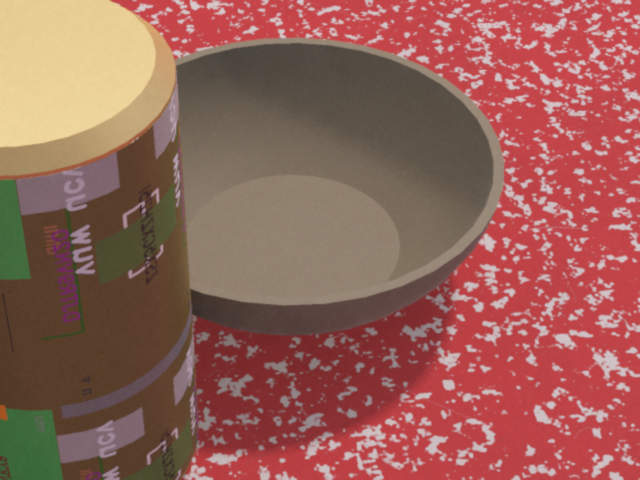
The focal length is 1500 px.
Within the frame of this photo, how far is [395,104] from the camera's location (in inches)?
18.40

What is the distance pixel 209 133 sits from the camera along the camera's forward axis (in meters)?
0.470

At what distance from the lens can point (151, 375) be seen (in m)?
0.347

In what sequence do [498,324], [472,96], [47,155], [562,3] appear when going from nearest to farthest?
[47,155], [498,324], [472,96], [562,3]

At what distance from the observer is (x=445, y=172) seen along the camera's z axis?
453mm

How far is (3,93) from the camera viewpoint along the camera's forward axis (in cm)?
30.5

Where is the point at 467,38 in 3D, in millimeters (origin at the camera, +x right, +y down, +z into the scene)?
(53, -72, 538)

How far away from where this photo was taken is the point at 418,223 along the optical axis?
45.1 cm

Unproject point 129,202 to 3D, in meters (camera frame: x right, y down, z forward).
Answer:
(-0.039, -0.008, 0.310)

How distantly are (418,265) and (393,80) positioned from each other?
6.5 cm

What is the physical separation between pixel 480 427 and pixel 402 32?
0.616ft

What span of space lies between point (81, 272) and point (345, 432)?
112mm

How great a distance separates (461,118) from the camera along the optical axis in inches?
17.68

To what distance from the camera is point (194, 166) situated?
46.5 cm

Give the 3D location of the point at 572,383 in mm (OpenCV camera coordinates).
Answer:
(69, 39, 413)

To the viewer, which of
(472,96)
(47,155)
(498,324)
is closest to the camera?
(47,155)

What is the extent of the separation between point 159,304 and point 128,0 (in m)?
0.243

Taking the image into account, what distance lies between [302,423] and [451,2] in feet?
0.699

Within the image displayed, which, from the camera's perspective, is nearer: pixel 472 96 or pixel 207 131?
pixel 207 131

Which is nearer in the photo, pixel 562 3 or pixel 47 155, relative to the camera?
pixel 47 155

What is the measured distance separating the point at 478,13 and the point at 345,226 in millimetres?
134

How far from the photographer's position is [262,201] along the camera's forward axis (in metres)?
0.463
